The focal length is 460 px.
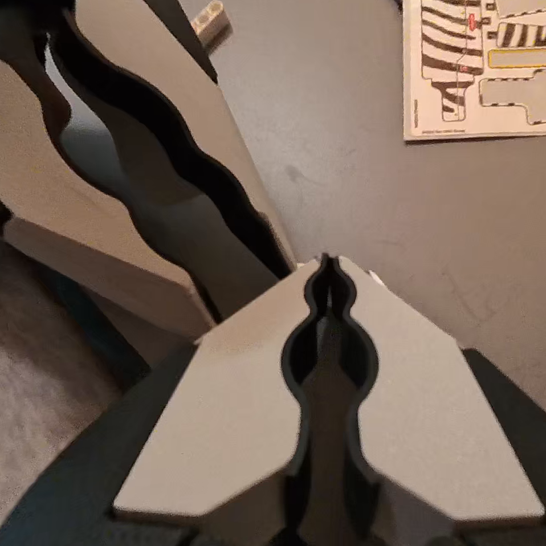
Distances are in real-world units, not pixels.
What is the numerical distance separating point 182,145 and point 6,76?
4.3cm

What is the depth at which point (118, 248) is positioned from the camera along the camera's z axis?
0.403ft

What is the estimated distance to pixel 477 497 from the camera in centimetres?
6.1

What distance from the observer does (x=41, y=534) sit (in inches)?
2.52

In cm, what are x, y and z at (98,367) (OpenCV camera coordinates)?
(-6.1, 3.5, 17.5)

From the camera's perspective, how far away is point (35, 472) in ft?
0.465

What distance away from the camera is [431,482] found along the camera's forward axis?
0.209 ft

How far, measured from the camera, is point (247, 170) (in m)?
0.148

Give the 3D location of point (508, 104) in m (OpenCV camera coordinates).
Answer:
(0.091, -0.064, 0.168)

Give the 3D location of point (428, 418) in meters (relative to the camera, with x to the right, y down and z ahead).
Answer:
(0.027, 0.025, 0.074)

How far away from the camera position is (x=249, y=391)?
0.084 meters

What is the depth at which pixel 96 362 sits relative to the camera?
17.6 centimetres

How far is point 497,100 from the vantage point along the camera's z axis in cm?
17.0
